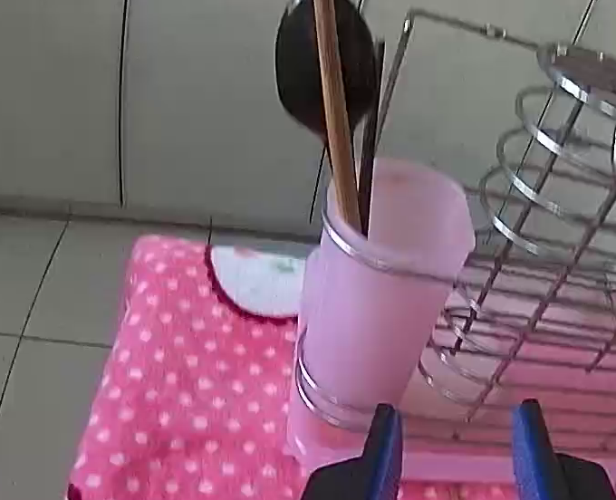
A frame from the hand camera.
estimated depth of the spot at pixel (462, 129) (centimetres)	101.2
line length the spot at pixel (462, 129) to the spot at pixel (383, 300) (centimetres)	87.5
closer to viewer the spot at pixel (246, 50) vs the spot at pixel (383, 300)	spot at pixel (383, 300)
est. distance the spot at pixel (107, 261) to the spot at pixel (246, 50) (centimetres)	48.7
